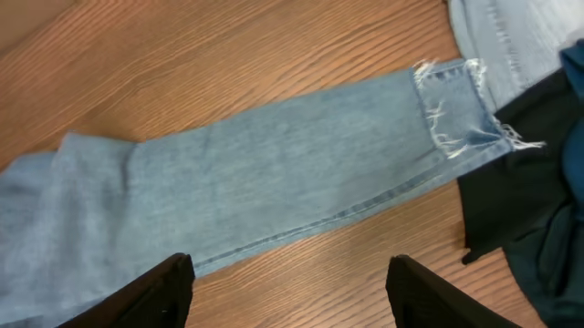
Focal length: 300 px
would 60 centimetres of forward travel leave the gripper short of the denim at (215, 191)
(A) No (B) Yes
(A) No

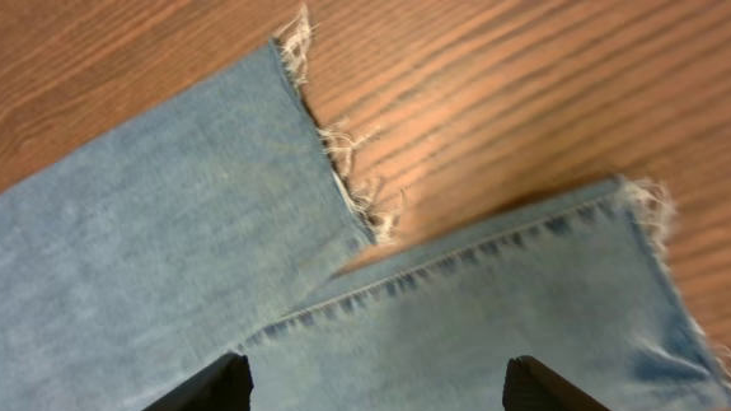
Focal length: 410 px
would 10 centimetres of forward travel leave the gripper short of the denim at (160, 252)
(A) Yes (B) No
(A) Yes

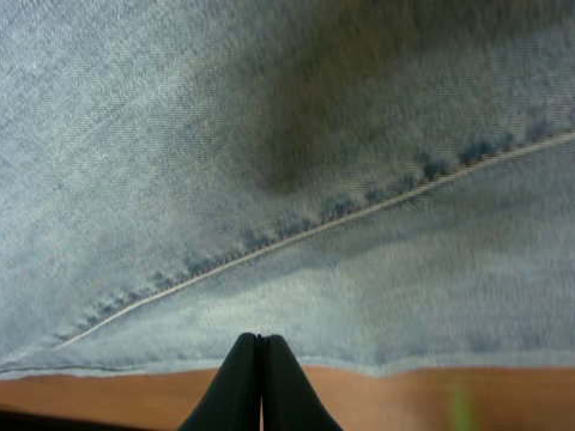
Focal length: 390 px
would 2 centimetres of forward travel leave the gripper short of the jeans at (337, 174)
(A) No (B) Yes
(B) Yes

